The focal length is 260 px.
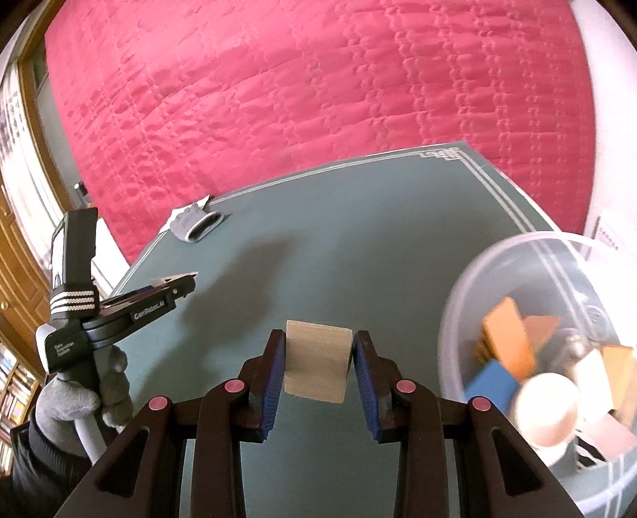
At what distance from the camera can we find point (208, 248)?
416 mm

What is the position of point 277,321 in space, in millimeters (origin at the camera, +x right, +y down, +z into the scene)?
(-39, 60, 241)

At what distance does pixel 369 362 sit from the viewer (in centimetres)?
8.9

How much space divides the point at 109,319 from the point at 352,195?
358 mm

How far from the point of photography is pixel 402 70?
41.0 centimetres

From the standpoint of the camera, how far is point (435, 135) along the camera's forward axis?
484 mm

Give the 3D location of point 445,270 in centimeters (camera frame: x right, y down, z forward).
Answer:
(12.1, 1.0, 22.4)

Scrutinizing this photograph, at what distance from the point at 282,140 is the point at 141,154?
444 millimetres

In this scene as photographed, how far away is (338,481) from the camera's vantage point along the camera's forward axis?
0.378ft

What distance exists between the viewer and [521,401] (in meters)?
0.095

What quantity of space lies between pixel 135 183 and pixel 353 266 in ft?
2.522

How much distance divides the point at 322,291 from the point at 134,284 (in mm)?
419

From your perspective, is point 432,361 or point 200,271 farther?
point 200,271

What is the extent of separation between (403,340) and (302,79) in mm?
530

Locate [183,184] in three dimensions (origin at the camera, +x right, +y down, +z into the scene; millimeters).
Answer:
(-379, -213, 633)

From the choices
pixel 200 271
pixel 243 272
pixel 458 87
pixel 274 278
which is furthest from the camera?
pixel 458 87

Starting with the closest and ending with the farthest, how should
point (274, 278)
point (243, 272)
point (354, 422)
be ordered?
point (354, 422) → point (274, 278) → point (243, 272)

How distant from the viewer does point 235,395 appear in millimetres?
69

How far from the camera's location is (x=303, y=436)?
0.147 metres

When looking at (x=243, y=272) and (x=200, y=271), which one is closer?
(x=243, y=272)

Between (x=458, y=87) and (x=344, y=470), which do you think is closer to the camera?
(x=344, y=470)

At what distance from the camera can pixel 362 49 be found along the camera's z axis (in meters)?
0.394

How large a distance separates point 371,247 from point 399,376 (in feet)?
0.696
